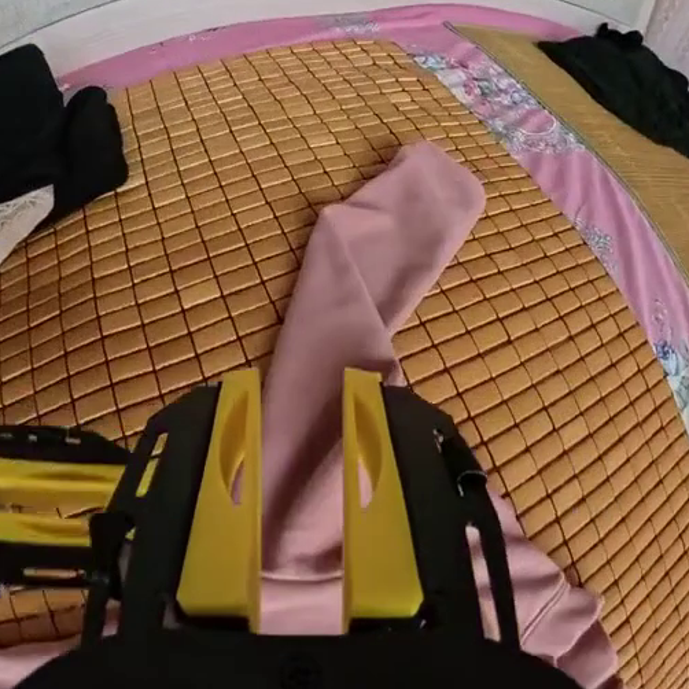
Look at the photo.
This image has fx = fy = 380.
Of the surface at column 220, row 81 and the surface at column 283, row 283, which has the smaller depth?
the surface at column 283, row 283
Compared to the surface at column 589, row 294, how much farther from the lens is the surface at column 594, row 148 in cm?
about 16.8 cm
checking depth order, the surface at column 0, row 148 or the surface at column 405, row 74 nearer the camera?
the surface at column 0, row 148
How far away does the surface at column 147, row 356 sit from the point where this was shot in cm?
about 34.2 cm
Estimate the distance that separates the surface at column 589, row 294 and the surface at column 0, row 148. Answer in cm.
about 73.0 cm
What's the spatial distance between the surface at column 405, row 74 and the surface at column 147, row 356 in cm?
about 64.2 cm
